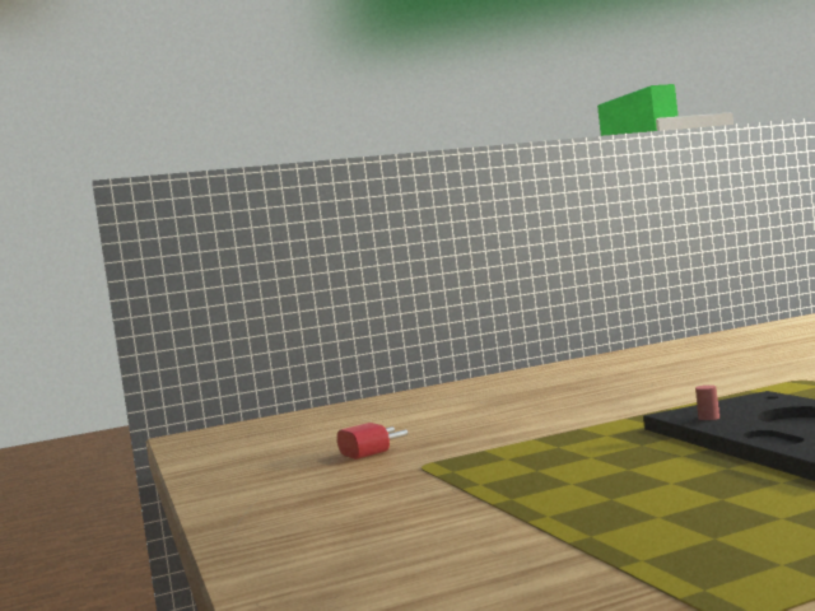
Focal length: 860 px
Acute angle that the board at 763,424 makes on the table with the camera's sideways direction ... 74°
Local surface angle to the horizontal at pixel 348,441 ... 89°
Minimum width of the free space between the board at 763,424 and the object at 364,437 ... 16.0 centimetres
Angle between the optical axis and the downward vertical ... 86°
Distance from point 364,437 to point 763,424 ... 25.1 centimetres
